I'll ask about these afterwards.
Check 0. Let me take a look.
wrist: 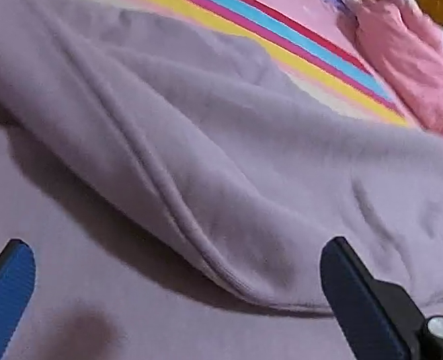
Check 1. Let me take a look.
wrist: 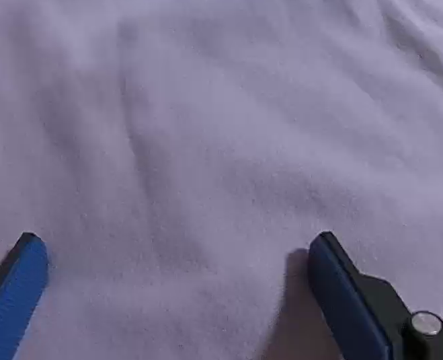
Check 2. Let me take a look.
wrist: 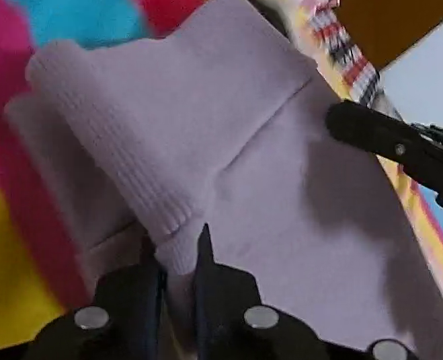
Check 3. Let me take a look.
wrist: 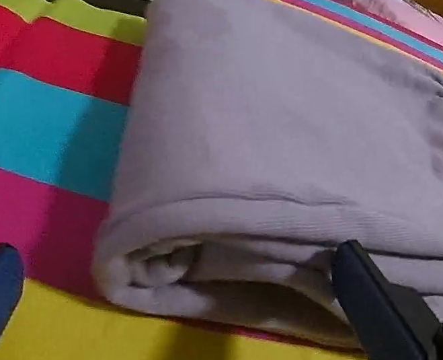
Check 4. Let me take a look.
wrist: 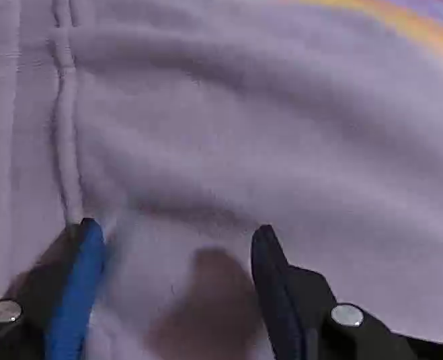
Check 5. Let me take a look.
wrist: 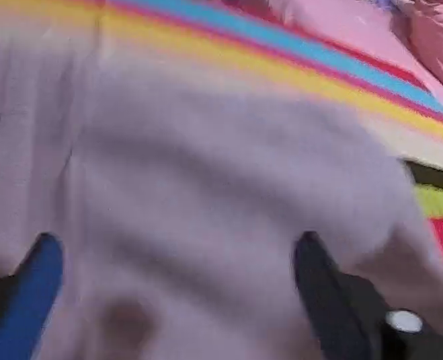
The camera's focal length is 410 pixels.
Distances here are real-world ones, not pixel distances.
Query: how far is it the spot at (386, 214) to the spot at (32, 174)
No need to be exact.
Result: It comes to 0.22m.
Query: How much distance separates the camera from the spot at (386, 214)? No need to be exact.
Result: Estimated at 0.27m.
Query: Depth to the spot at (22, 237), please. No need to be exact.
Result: The camera is 0.15m from the spot at (22, 237).
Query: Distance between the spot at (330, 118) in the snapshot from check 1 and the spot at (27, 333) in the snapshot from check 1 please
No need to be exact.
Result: 0.13m
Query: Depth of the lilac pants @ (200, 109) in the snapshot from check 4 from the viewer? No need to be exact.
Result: I'd say 0.15m.
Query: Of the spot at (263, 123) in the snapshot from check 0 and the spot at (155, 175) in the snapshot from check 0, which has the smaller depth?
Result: The spot at (155, 175) in the snapshot from check 0, by the look of it.
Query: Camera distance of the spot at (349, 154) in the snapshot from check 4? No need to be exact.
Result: I'd say 0.17m.
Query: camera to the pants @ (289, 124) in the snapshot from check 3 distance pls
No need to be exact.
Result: The pants @ (289, 124) in the snapshot from check 3 sits about 0.15m away.
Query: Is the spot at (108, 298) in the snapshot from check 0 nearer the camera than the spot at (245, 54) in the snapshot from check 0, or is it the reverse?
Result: Pretty sure it's the spot at (108, 298) in the snapshot from check 0.
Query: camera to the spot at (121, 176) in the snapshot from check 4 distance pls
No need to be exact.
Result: Estimated at 0.13m.
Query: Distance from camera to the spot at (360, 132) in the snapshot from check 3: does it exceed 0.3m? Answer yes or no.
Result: No.
